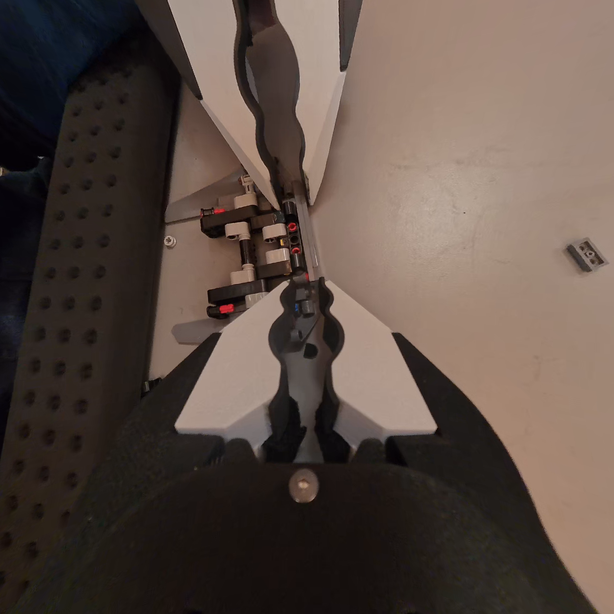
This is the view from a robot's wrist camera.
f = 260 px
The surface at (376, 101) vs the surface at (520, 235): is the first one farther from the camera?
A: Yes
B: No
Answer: A
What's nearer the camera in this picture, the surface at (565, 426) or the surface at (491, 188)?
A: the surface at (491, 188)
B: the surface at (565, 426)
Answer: B
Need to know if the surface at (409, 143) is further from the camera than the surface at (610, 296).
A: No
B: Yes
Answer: B
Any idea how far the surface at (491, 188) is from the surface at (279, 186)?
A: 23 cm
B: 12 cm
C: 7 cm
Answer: B
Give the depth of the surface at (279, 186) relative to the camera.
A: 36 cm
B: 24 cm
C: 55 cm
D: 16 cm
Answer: D
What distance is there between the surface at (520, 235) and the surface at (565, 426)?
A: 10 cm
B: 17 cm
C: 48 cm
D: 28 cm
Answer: A
